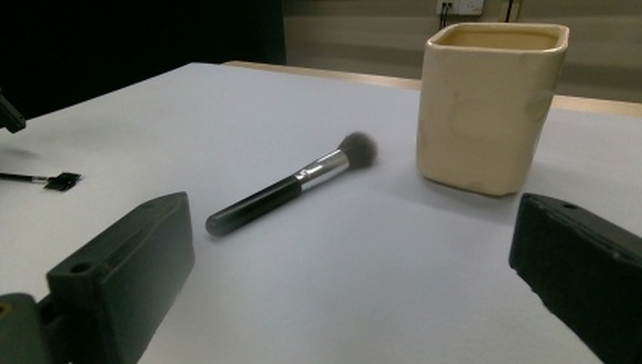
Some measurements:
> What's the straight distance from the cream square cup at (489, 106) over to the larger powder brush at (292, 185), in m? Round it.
0.15 meters
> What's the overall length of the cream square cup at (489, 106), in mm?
132 millimeters
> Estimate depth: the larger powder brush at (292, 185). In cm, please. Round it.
27 centimeters
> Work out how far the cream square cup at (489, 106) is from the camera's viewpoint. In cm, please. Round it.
21 centimeters
